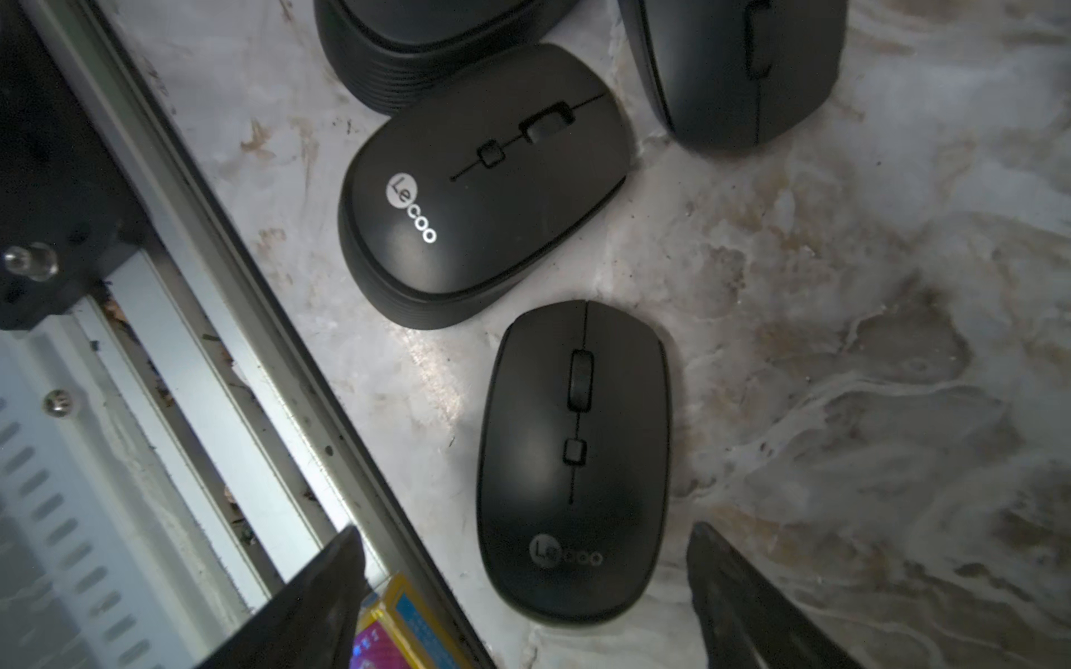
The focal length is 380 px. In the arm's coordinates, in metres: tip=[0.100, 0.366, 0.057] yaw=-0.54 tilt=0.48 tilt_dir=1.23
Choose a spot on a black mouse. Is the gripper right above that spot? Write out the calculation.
Black mouse: pixel (570, 458)
Where the gripper would land: (534, 522)
Gap right in the picture ~ 0.010 m
Gap up in the picture ~ 0.016 m
Picture right, in the arm's axes = (cos(yaw), sin(yaw)) = (cos(-0.54), sin(-0.54)) = (0.858, -0.514)
Picture up, in the arm's axes = (-sin(yaw), cos(yaw)) = (0.514, 0.858)
Move = gap right * picture right + gap up * picture up = 0.010 * (0.858, -0.514) + 0.016 * (0.514, 0.858) = (0.017, 0.009) m
New position = tip + move = (0.100, 0.366) + (0.017, 0.009) = (0.117, 0.375) m
Length of the move = sqrt(0.017**2 + 0.009**2) = 0.019 m
Lined up (within 0.02 m)? 0.019 < 0.02, so yes
